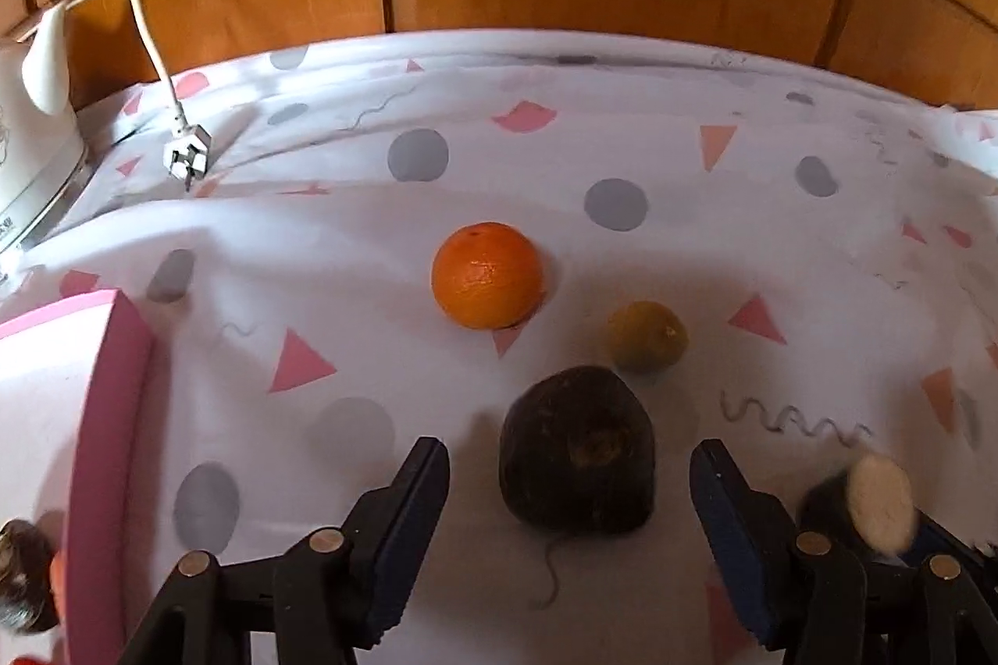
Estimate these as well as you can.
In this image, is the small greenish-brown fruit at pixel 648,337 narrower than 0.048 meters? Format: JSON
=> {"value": true}
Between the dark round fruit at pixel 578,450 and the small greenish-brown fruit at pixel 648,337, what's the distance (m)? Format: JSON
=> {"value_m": 0.053}
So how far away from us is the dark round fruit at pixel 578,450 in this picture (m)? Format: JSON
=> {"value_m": 0.124}
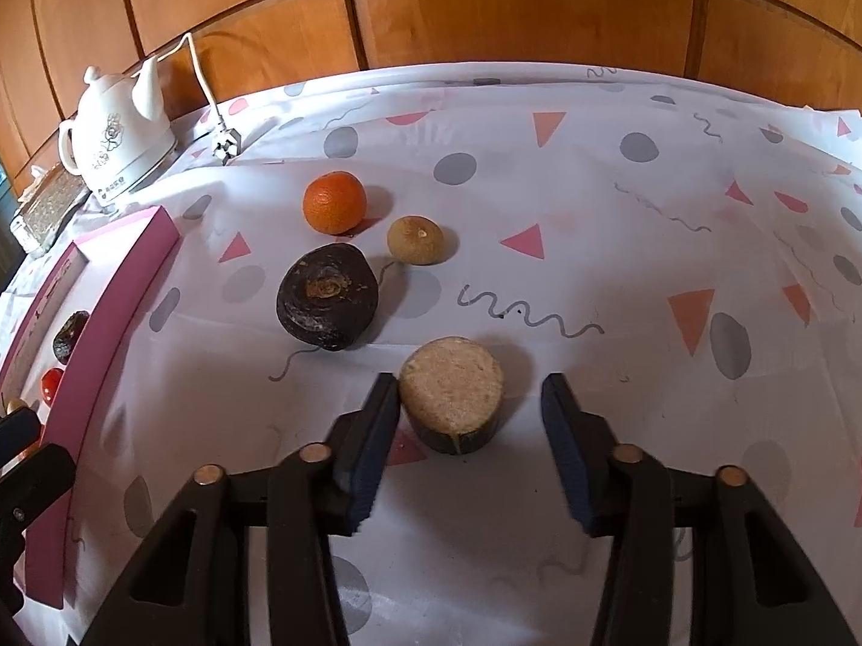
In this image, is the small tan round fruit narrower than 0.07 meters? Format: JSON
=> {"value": true}
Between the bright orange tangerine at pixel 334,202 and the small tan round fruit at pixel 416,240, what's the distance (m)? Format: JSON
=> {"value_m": 0.057}
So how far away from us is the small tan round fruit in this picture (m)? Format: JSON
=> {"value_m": 0.184}
